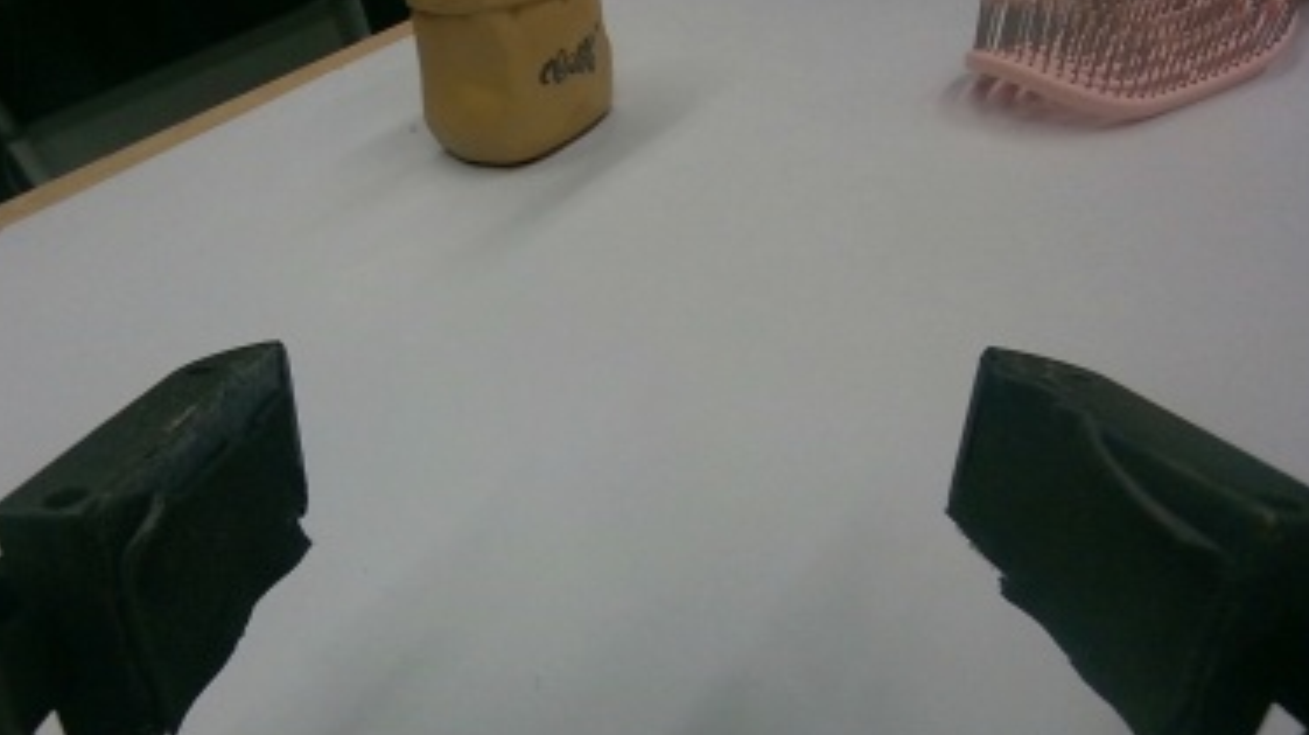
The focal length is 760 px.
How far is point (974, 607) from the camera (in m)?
0.145
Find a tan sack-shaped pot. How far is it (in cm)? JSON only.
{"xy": [512, 47], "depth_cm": 28.2}
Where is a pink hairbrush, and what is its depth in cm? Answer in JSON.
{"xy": [1121, 54], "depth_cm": 26.8}
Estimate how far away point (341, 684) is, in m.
0.153
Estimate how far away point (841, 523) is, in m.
0.163
